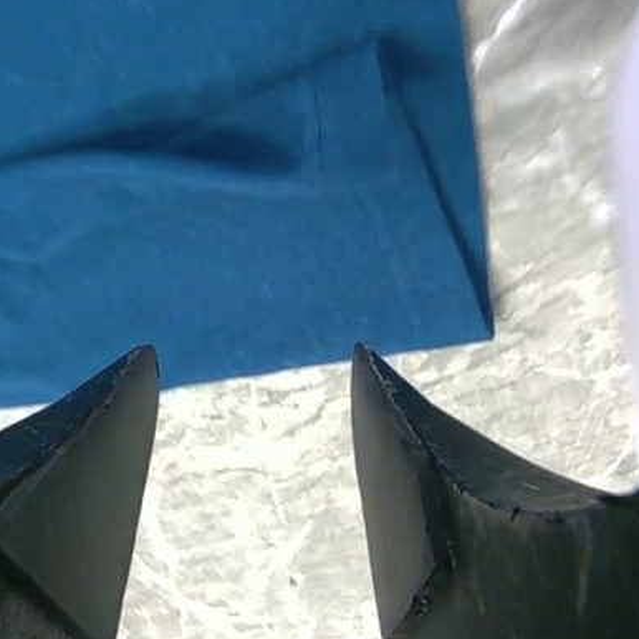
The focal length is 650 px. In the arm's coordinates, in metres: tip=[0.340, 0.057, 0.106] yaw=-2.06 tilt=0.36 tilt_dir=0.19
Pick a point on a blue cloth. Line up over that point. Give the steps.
Blue cloth: pixel (105, 120)
Going straight down, the gripper lands at: (324, 187)
Offset right in the picture ≈ -0.078 m
Offset up in the picture ≈ 0.019 m
Picture right, in the arm's axes = (cos(yaw), sin(yaw)) = (cos(-2.06), sin(-2.06)) = (-0.470, -0.883)
Picture up, in the arm's axes = (-sin(yaw), cos(yaw)) = (0.883, -0.470)
Move = offset right × picture right + offset up × picture up = -0.078 × (-0.470, -0.883) + 0.019 × (0.883, -0.470) = (0.053, 0.060) m
Goal = tip + move = (0.340, 0.057) + (0.053, 0.060) = (0.393, 0.117) m
Length of the move = √(0.053² + 0.060²) = 0.080 m
Lined up to begin with (within 0.02 m)? 0.080 ≥ 0.02, so no
